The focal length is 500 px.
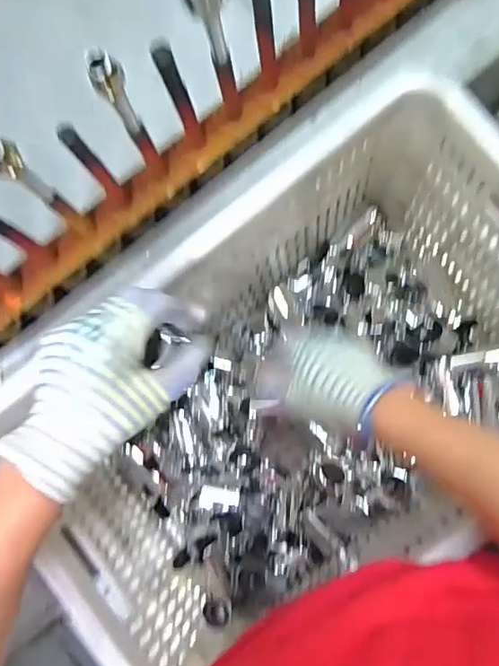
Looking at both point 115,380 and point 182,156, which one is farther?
point 182,156

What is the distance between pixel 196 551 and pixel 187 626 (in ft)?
0.261

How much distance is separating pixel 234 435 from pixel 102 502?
0.600 feet

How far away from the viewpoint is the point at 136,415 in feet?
1.169

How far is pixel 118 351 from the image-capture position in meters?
0.339

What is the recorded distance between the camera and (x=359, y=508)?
0.613 meters

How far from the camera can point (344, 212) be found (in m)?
0.619

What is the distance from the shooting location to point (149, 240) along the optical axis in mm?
619

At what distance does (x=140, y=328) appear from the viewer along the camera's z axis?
0.349 metres

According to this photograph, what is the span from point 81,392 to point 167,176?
1.038ft

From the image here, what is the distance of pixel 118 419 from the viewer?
0.350 metres

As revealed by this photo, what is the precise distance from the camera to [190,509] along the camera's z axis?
62.7 cm

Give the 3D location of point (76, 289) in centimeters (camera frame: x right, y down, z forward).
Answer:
(-19.8, -4.5, 60.3)

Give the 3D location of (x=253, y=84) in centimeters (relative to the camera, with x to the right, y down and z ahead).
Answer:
(0.6, -25.5, 56.9)

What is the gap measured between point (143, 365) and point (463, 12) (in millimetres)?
548

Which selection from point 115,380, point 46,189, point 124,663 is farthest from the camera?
point 46,189

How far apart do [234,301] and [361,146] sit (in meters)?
0.221

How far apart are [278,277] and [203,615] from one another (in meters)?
0.418

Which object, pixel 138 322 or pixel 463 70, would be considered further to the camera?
pixel 463 70

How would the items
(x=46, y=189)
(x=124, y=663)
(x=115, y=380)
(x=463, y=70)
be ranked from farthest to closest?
(x=463, y=70) > (x=46, y=189) > (x=124, y=663) > (x=115, y=380)

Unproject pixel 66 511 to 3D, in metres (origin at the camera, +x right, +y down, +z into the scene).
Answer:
(-0.185, 0.185, 0.502)

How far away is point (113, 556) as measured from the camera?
0.504 m
